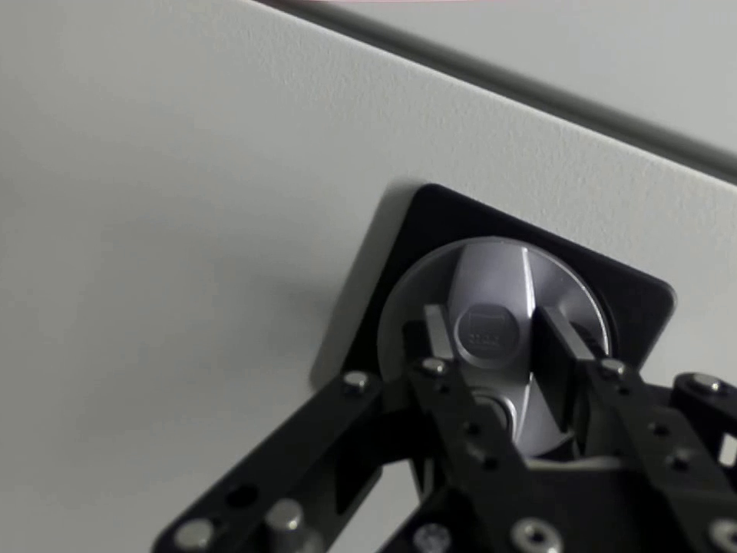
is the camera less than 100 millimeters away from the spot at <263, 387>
No
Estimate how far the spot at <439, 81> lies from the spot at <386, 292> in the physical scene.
75 millimeters
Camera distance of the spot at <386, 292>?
188 millimeters
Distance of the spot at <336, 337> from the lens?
201 millimeters
